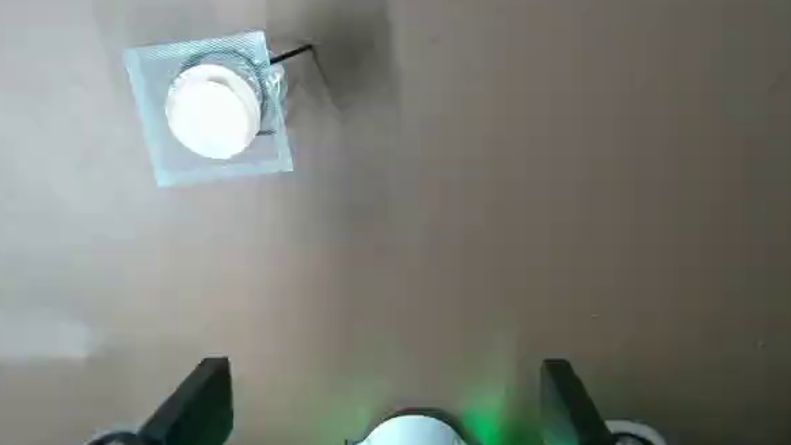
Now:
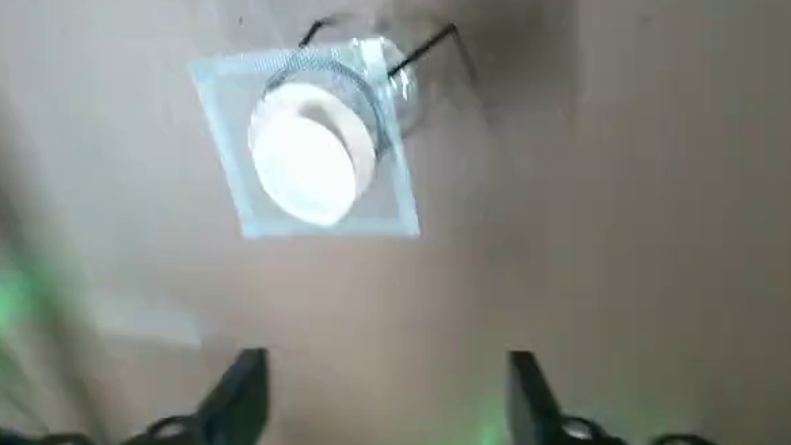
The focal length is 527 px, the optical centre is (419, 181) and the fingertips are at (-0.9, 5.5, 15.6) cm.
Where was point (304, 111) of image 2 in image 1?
[212, 80]
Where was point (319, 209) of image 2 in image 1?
[221, 151]
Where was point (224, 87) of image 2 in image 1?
[149, 68]
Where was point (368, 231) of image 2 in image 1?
[255, 171]
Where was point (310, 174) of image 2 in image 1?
[215, 122]
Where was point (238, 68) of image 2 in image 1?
[161, 54]
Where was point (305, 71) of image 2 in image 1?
[212, 56]
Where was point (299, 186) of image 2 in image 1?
[206, 134]
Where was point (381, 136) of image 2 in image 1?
[265, 97]
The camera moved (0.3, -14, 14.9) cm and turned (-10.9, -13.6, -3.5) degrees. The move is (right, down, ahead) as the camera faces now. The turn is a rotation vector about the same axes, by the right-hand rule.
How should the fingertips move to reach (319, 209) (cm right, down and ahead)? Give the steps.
Same point in image 1: (221, 151)
Lens distortion: small
With the camera's turn undone = (221, 151) rotated by (10.9, 13.6, 3.5) degrees = (356, 44)
Disparity in y = 44 - 209 = -165 px
Pixels from centre = 44 - 181 = -137 px
Depth = (focal length × move down - pixels from centre × move ahead) / disparity = (527 × (-14) - (-137) × 14.9) / (-165) = (-7378 - (-2041.3)) / (-165) = -5336.7 / (-165) = 32.3 cm
Right of the camera = (x - centre x) × depth / focal length = (319 - 419) × 32.3 / 527 = -6.1 cm
Down from the camera = (y - centre y) × depth / focal length = (209 - 181) × 32.3 / 527 = 1.7 cm
From the fingertips = (right, down, depth) - fingertips = (-6.1, 1.7, 32.3) - (-0.9, 5.5, 15.6) = (-5.2, -3.8, 16.7) cm
Between the fingers? no
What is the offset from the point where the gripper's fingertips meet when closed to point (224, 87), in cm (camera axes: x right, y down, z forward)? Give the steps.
Same point in image 1: (149, 68)
Lens distortion: small
With the camera's turn undone = (149, 68) rotated by (10.9, 13.6, 3.5) degrees = (291, -40)
Disparity in y = -40 - 87 = -127 px
Pixels from centre = -40 - 181 = -221 px
Depth = (focal length × move down - pixels from centre × move ahead) / disparity = (527 × (-14) - (-221) × 14.9) / (-127) = (-7378 - (-3292.9)) / (-127) = -4085.1 / (-127) = 32.2 cm
Right of the camera = (x - centre x) × depth / focal length = (224 - 419) × 32.2 / 527 = -11.9 cm
Down from the camera = (y - centre y) × depth / focal length = (87 - 181) × 32.2 / 527 = -5.7 cm
From the fingertips = (right, down, depth) - fingertips = (-11.9, -5.7, 32.2) - (-0.9, 5.5, 15.6) = (-11.0, -11.2, 16.6) cm
Between the fingers? no
